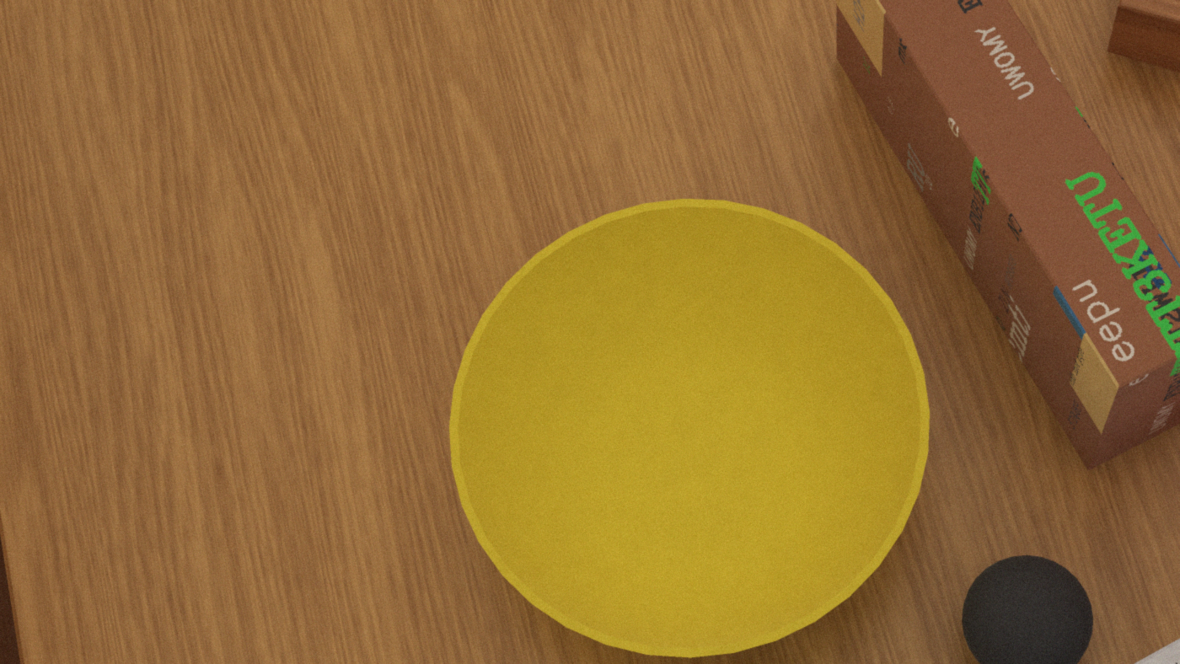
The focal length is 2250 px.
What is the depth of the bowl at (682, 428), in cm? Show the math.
Physical span ≈ 16.1 cm
Edges: (449, 428), (928, 428)
Span in pixels = 928 - 449 = 479 px
Distance from the camera = focal length * physical span / span in pixels = 2250 * 16.1 / 479 = 75.6 cm
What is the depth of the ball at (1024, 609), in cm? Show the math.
Physical span ≈ 4.1 cm
Edges: (962, 609), (1091, 609)
Span in pixels = 1091 - 962 = 129 px
Distance from the camera = focal length * physical span / span in pixels = 2250 * 4.1 / 129 = 71.5 cm
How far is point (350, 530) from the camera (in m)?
0.81
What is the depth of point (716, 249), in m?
0.80
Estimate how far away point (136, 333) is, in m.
0.84
